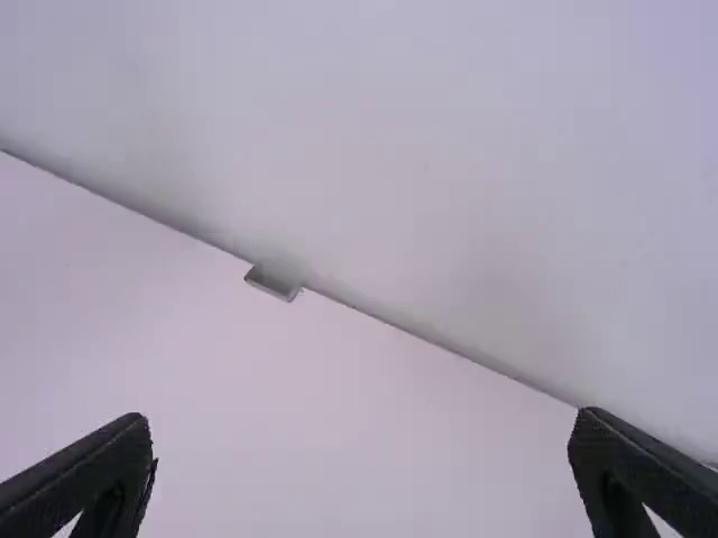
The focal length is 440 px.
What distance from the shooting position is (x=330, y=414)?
0.430 metres

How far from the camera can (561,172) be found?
1.221 feet

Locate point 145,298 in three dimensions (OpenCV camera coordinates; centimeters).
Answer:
(-23.0, 2.6, 46.7)

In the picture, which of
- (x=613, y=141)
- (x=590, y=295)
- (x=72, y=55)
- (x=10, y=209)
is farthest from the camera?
(x=10, y=209)

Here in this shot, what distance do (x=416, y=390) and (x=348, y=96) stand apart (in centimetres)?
30.4

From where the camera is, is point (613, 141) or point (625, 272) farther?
point (625, 272)

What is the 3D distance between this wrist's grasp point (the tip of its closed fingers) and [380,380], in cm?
38.5

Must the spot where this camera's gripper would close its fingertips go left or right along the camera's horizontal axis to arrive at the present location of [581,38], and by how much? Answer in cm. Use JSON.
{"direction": "right", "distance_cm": 15.7}

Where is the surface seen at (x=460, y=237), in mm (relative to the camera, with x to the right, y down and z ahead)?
(101, -38, 446)

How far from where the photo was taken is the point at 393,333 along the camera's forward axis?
52.1 cm

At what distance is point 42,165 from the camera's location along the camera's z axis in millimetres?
595

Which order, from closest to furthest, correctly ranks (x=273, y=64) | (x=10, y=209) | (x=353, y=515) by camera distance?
(x=353, y=515) → (x=273, y=64) → (x=10, y=209)

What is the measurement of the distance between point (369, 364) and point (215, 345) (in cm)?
16.3

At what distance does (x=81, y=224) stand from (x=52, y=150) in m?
0.140

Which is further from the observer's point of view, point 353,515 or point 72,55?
point 72,55

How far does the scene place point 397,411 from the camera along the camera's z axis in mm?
449

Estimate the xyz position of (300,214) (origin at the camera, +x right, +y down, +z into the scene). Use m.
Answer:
(-0.068, -0.068, 0.500)

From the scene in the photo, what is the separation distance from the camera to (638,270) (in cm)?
40.2

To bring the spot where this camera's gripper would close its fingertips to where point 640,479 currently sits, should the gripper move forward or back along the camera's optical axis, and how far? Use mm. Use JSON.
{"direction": "back", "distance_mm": 23}

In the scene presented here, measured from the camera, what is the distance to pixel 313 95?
40.8 cm

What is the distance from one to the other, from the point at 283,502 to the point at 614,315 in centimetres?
36.1

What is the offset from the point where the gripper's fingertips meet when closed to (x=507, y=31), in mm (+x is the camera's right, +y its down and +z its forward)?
(109, -215, 229)

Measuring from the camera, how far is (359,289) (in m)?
0.537

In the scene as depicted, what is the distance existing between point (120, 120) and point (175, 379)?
1.016 feet

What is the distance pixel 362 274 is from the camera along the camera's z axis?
0.521 m

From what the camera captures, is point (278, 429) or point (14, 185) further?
point (14, 185)

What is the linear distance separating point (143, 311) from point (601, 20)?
474 millimetres
